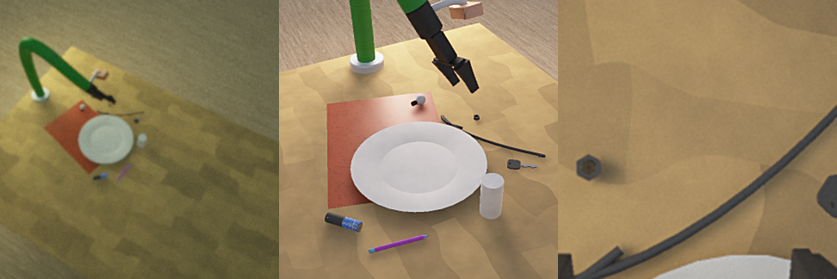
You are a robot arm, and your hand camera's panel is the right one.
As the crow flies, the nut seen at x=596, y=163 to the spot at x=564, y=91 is 45 millimeters.
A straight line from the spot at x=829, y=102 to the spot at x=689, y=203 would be 125 millimeters long.
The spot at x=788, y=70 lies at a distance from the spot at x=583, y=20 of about 136 millimeters.
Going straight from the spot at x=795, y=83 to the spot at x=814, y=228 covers 100 millimeters.
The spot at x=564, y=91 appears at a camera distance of 229 millimeters.
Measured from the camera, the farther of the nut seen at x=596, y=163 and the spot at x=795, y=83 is the spot at x=795, y=83.
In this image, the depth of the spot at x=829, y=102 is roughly 290 millimeters.
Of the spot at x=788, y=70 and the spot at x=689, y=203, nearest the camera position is the spot at x=689, y=203.
